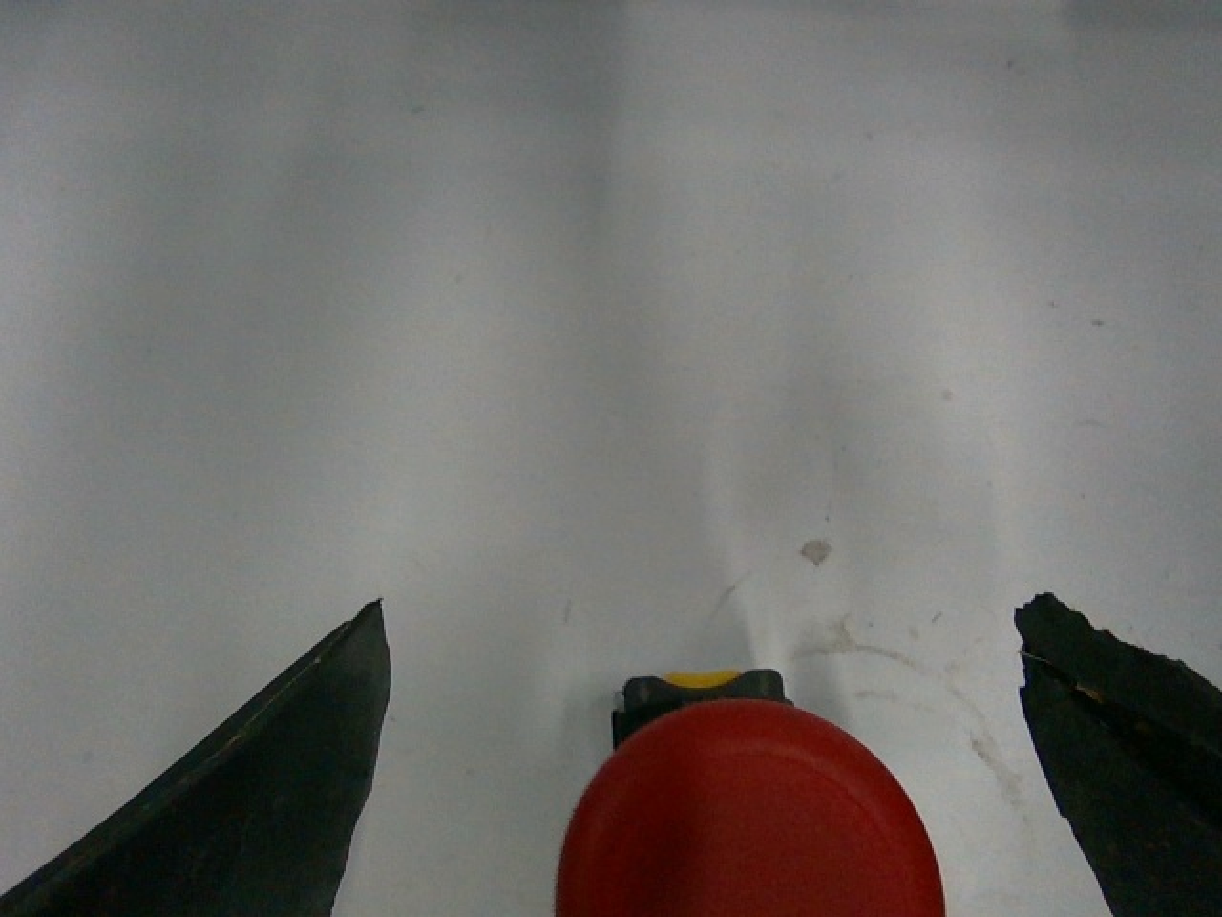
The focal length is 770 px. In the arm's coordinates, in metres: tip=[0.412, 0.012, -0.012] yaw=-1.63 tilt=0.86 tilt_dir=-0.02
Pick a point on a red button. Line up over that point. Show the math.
Red button: pixel (751, 814)
Going straight down, the gripper lands at: (695, 670)
Offset right in the picture ≈ 0.003 m
Offset up in the picture ≈ -0.019 m
Picture right, in the arm's axes = (cos(yaw), sin(yaw)) = (cos(-1.63), sin(-1.63)) = (-0.059, -0.998)
Picture up, in the arm's axes = (-sin(yaw), cos(yaw)) = (0.998, -0.059)
Move = offset right · picture right + offset up · picture up = 0.003 · (-0.059, -0.998) + (-0.019) · (0.998, -0.059) = (-0.019, -0.002) m
Target = tip + move = (0.412, 0.012) + (-0.019, -0.002) = (0.393, 0.010) m
Length of the move = √((-0.019)² + (-0.002)²) = 0.019 m
Already lined up (within 0.02 m)? 0.019 < 0.02, so yes
